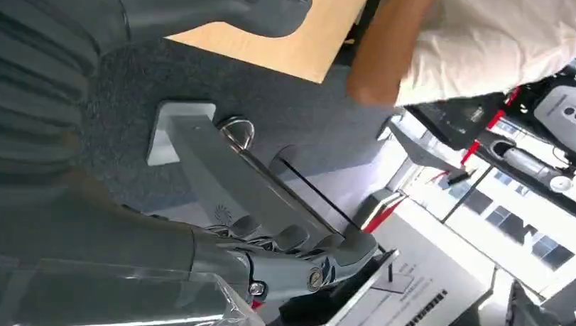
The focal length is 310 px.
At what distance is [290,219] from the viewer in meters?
1.113

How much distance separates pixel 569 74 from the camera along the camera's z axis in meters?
1.387

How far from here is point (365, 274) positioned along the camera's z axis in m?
0.964

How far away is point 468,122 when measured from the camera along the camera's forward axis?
32.69 inches

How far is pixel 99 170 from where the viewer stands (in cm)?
130.4

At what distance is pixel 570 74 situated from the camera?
4.552ft

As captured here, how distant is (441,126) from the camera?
0.772m
